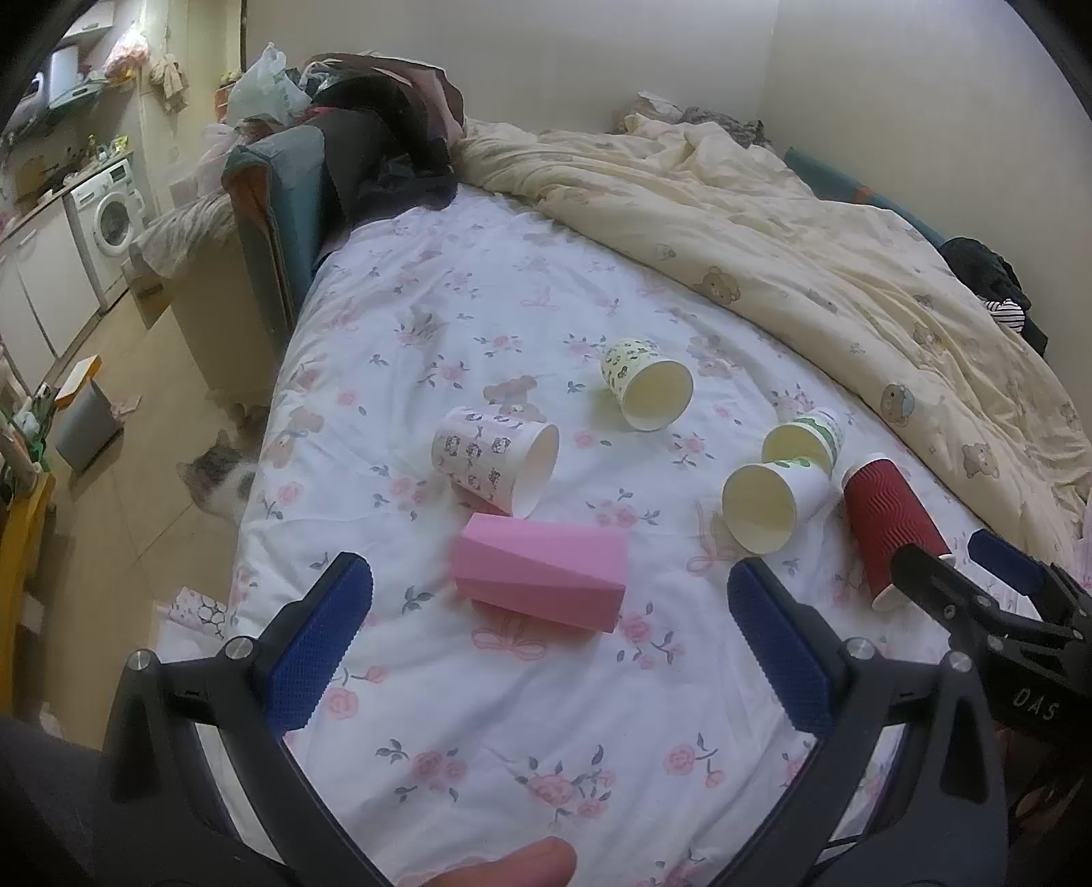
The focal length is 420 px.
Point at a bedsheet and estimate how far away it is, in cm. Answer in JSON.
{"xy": [464, 731], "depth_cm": 18.8}
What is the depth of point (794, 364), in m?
0.456
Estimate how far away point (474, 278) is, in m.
0.501
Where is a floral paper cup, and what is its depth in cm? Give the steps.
Location: (498, 457)
Edges: (474, 493), (511, 416)
Size in pixels = sqrt((511 - 474)^2 + (493 - 416)^2) = 85 px
True size: about 5.7 cm
Depth = focal length * true size / size in pixels = 420 * 5.7 / 85 = 28.2 cm
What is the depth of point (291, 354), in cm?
37.4
